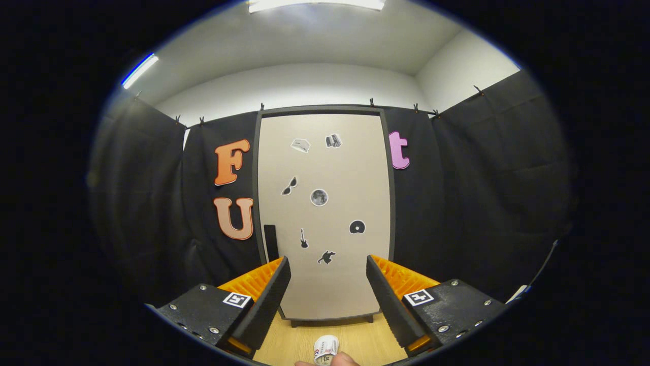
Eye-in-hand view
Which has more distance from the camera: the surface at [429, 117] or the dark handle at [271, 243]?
The surface at [429, 117].
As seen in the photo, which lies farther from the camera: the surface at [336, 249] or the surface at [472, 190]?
The surface at [472, 190].
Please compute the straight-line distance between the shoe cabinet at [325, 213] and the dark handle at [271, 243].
16.4 cm.
